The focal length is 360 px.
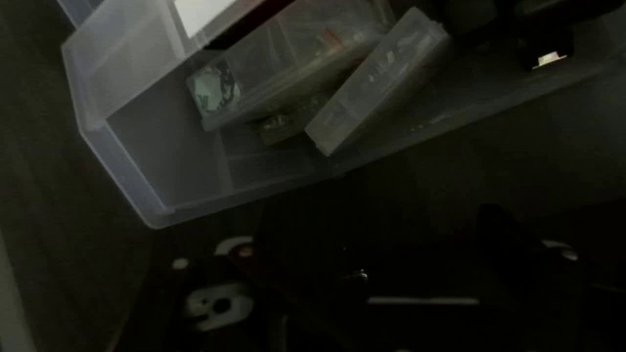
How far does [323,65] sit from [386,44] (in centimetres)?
3.4

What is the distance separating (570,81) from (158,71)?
306mm

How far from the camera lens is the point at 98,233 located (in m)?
0.186

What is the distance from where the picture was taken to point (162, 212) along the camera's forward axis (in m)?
0.214

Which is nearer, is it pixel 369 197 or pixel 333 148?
pixel 333 148

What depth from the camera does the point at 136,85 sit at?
6.20 inches

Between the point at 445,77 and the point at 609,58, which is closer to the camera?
the point at 609,58

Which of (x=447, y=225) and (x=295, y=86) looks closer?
(x=295, y=86)

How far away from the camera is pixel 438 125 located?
13.16 inches

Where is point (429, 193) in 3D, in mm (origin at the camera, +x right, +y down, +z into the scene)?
(130, 19, 403)

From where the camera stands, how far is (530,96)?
30.2cm

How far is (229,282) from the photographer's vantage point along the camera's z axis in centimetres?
11.0

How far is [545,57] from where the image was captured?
281mm

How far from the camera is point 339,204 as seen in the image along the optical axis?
399mm

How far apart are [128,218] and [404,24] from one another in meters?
0.181

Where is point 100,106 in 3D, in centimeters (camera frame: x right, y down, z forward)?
(-10.3, -3.4, 17.3)

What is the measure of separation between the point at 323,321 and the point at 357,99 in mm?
140

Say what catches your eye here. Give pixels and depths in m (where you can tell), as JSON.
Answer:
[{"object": "clear divided case", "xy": [274, 64]}, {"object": "smaller clear case", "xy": [376, 82]}, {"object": "translucent bin", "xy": [134, 178], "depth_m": 0.203}]
